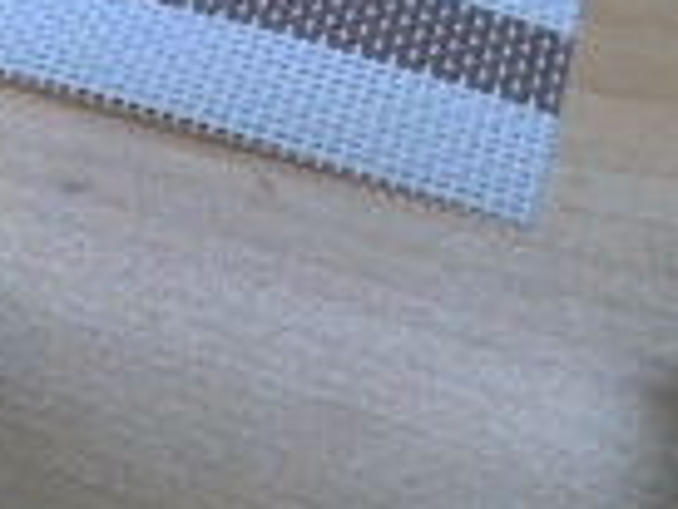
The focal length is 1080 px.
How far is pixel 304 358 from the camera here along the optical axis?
10.6 cm

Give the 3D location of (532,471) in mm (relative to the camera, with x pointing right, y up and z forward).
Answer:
(18, -20, 103)

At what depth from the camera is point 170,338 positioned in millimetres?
105

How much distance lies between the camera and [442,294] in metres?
0.111

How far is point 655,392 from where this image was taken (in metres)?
0.108

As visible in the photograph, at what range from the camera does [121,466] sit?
99 millimetres

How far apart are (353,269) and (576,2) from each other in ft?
0.146

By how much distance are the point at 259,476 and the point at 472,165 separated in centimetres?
4.1

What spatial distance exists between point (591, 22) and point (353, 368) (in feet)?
0.171

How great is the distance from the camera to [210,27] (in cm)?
12.2

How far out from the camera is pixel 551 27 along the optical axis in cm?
12.7

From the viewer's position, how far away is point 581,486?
4.07 inches

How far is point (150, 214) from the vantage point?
0.365 ft

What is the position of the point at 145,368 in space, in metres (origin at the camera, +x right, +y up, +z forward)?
(-0.019, -0.011, 0.104)

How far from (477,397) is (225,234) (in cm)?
3.0

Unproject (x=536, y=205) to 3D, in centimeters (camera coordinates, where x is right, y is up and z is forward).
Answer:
(2.0, 0.5, 11.6)

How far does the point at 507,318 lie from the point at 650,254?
0.017m
